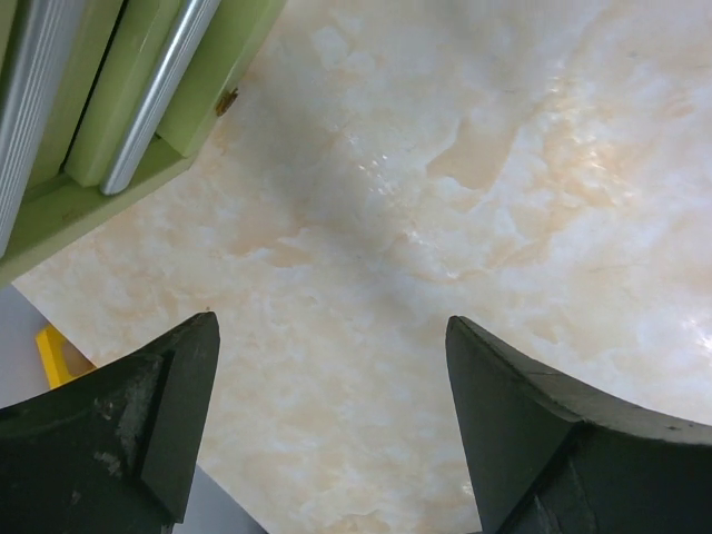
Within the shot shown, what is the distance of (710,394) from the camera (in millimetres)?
250

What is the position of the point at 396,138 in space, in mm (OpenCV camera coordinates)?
(18, -59, 222)

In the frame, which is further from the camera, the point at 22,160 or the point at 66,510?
the point at 22,160

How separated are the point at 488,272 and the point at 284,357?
14.3 centimetres

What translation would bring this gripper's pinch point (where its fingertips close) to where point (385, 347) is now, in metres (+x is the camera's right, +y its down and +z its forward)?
(0.026, 0.028, 0.137)

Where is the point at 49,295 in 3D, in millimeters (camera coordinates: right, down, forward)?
(-226, 21, 339)

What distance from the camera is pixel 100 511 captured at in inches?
2.90

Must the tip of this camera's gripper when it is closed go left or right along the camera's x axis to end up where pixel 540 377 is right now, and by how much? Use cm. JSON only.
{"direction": "right", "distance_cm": 4.5}

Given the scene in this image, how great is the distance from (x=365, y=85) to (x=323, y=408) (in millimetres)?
212

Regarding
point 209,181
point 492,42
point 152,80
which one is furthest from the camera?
point 209,181

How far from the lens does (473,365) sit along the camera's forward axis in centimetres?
12.2

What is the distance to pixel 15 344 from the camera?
0.389 meters

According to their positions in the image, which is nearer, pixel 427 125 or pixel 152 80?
pixel 152 80

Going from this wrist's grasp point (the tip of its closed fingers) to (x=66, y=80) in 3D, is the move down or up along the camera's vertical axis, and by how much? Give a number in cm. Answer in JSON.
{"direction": "up", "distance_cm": 7.4}

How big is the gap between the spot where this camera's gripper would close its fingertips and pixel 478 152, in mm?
116

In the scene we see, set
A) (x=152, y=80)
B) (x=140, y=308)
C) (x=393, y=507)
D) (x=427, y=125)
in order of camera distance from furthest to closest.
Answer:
(x=393, y=507) → (x=140, y=308) → (x=427, y=125) → (x=152, y=80)

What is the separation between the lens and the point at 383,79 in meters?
0.211

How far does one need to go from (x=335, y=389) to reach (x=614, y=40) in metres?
0.237

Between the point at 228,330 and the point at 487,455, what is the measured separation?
230mm

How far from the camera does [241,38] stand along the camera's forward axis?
7.80 inches

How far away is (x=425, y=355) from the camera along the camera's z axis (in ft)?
0.926

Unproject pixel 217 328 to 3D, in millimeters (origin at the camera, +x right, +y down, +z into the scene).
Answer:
(-44, 19, 149)

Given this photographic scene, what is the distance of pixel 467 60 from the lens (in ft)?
0.655

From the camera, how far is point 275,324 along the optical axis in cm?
29.8

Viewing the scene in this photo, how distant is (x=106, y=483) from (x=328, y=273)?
198mm

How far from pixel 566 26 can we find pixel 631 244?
0.324 feet
